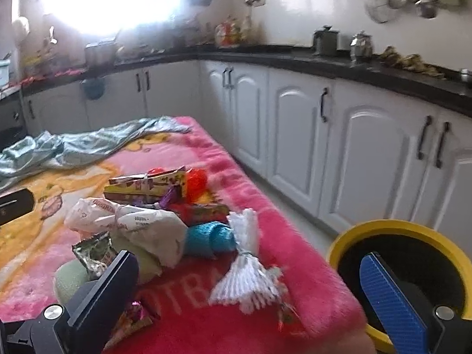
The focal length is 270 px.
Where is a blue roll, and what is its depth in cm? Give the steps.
Location: (213, 239)
Endpoints: (204, 223), (212, 257)
Size in pixels = √((212 - 204)² + (257 - 223)²) = 35 px
Physical size ≈ 4.2 cm
Depth = focal length · physical size / size in pixels = 270 · 4.2 / 35 = 32.4 cm
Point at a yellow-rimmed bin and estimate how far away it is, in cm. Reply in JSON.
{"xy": [403, 243], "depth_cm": 44.5}
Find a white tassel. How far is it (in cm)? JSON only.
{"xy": [248, 278], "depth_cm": 26.0}
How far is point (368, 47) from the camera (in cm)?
101.1
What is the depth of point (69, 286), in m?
0.229
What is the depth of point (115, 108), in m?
1.591
